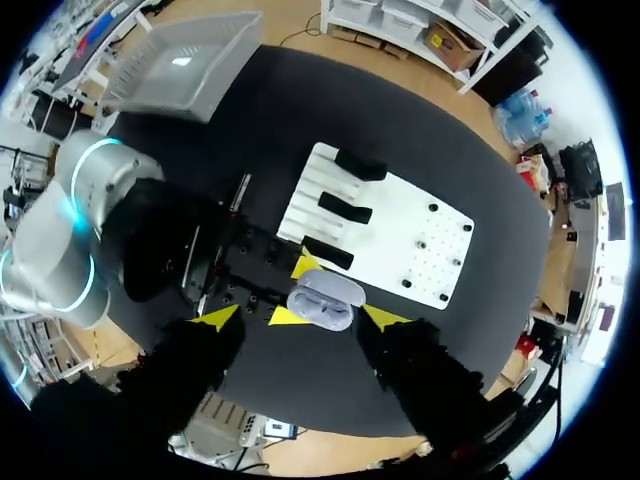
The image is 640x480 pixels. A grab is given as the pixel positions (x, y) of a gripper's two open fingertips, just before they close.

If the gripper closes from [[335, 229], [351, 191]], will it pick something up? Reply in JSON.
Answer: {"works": true}

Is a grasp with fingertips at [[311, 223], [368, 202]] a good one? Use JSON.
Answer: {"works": false, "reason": "slips"}

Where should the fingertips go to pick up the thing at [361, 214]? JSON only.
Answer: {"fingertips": [[336, 224], [348, 195]]}

